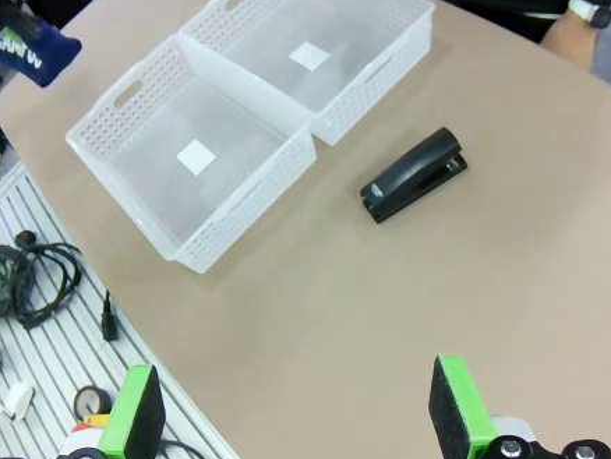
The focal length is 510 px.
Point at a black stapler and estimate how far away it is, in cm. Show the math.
Pixel: (433, 162)
Edge pixels: (364, 204), (459, 145)
Apparent span = √((459 - 364)² + (204 - 145)²) = 112 px
True span ≈ 11.5 cm
Depth = focal length × true span / apparent span = 510 × 11.5 / 112 = 52.4 cm
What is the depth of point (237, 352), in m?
0.515
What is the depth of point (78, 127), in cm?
64.7
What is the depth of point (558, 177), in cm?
48.8
